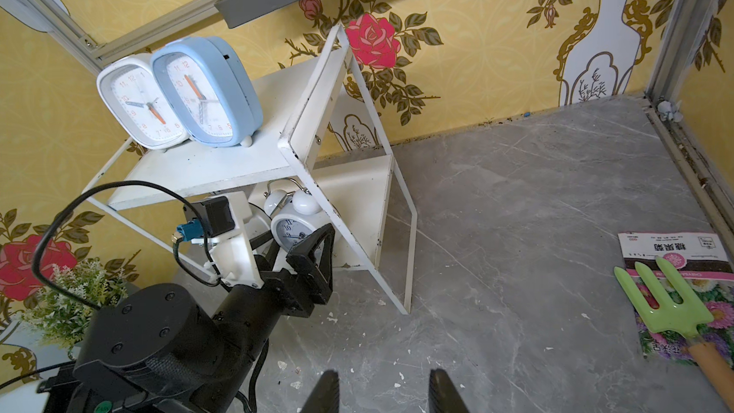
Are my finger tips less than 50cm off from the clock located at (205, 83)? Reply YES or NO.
YES
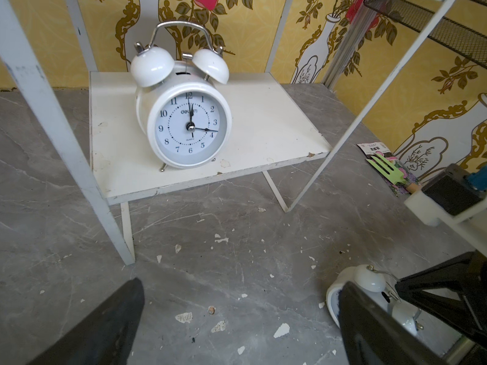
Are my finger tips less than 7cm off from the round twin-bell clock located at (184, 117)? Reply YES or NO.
NO
